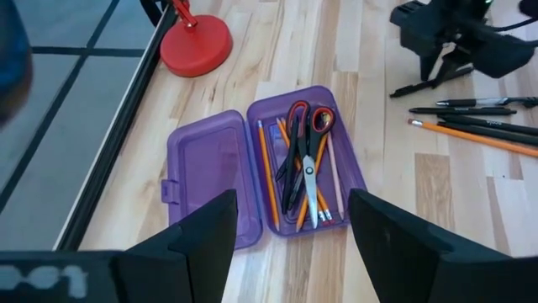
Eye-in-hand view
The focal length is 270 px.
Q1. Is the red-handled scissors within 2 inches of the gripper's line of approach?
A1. Nope

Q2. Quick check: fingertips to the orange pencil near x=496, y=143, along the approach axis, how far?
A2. 10.5 inches

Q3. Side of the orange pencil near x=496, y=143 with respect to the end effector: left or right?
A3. Right

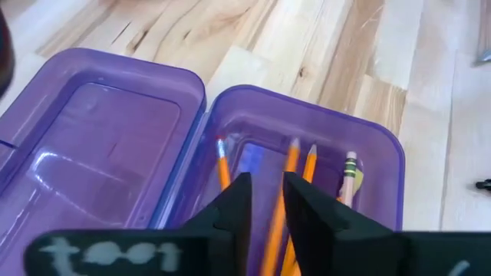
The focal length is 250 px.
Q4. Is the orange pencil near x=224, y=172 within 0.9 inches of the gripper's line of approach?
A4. Nope

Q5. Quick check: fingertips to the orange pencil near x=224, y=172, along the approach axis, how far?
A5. 2.8 inches

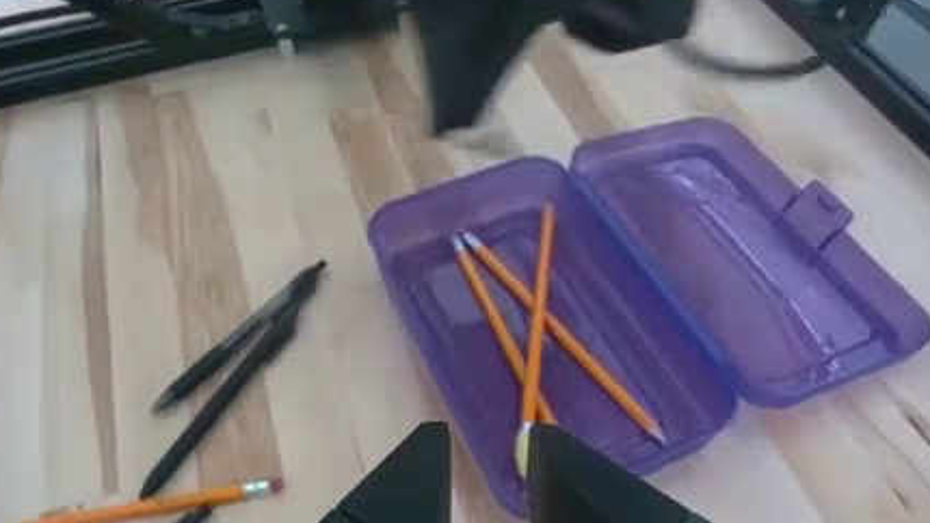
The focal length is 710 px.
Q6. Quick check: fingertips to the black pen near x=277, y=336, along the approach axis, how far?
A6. 12.2 inches

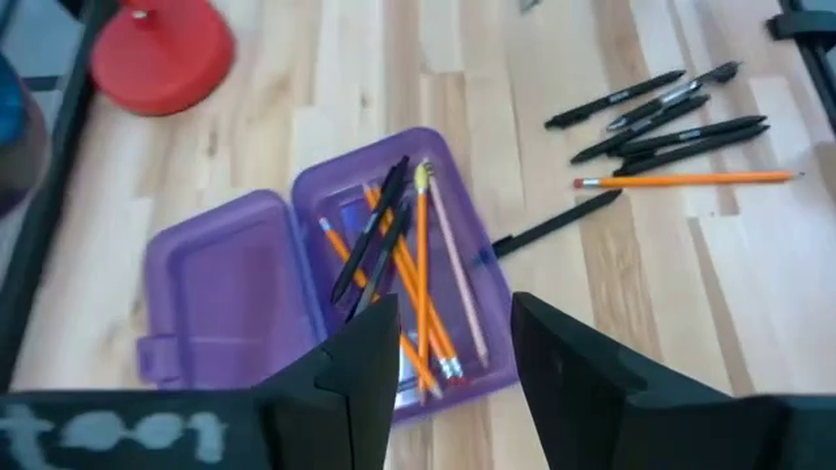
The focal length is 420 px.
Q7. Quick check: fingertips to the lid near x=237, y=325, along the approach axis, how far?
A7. 8.4 inches

